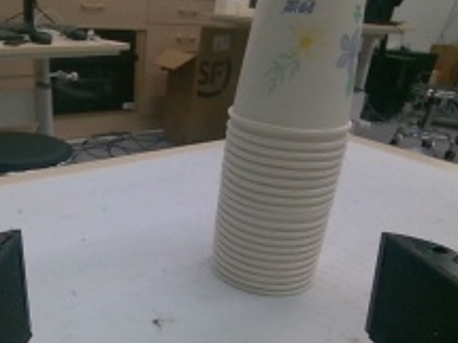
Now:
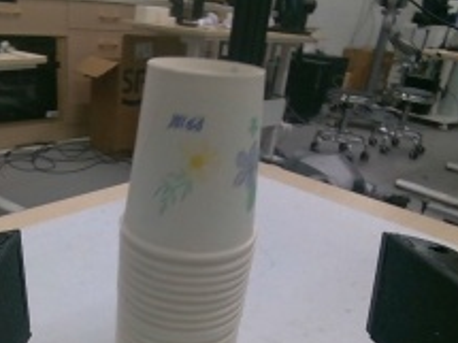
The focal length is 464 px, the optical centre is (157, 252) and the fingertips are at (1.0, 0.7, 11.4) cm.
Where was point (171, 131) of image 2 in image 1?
[285, 14]
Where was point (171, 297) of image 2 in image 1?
[273, 172]
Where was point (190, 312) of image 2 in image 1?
[289, 188]
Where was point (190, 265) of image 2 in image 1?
[292, 140]
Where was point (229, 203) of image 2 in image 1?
[331, 83]
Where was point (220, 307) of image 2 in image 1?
[316, 186]
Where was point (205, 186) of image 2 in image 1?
[311, 65]
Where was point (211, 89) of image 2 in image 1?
out of view
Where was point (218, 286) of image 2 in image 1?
[316, 164]
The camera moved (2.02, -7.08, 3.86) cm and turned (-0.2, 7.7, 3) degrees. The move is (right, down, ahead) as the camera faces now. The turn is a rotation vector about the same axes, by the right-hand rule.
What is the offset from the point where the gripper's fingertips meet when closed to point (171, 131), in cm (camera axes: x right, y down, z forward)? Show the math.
Same point in image 1: (285, 14)
Lens distortion: small
Corrected for the turn = (285, 14) rotated by (0.2, -7.7, -3) degrees = (208, 13)
Disparity in y = 13 - 131 = -118 px
Pixels from centre = 13 - 252 = -239 px
Depth = (focal length * move down - pixels from centre * move ahead) / disparity = (464 * (-7.08) - (-239) * 3.86) / (-118) = (-3285.12 - (-922.54)) / (-118) = -2362.58 / (-118) = 20.0 cm
Right of the camera = (x - centre x) * depth / focal length = (171 - 157) * 20.0 / 464 = 0.6 cm
Down from the camera = (y - centre y) * depth / focal length = (131 - 252) * 20.0 / 464 = -5.2 cm
From the fingertips = (right, down, depth) - fingertips = (0.6, -5.2, 20.0) - (1.0, 0.7, 11.4) = (-0.4, -5.9, 8.6) cm
Between the fingers? no
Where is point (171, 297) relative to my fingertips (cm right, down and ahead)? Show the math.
Same point in image 1: (273, 172)
Lens distortion: small
Corrected for the turn = (273, 172) rotated by (0.2, -7.7, -3) degrees = (204, 168)
Disparity in y = 168 - 297 = -129 px
Pixels from centre = 168 - 252 = -84 px
Depth = (focal length * move down - pixels from centre * move ahead) / disparity = (464 * (-7.08) - (-84) * 3.86) / (-129) = (-3285.12 - (-324.24)) / (-129) = -2960.88 / (-129) = 23.0 cm
Right of the camera = (x - centre x) * depth / focal length = (171 - 157) * 23.0 / 464 = 0.7 cm
Down from the camera = (y - centre y) * depth / focal length = (297 - 252) * 23.0 / 464 = 2.2 cm
From the fingertips = (right, down, depth) - fingertips = (0.7, 2.2, 23.0) - (1.0, 0.7, 11.4) = (-0.3, 1.5, 11.6) cm
Between the fingers? no
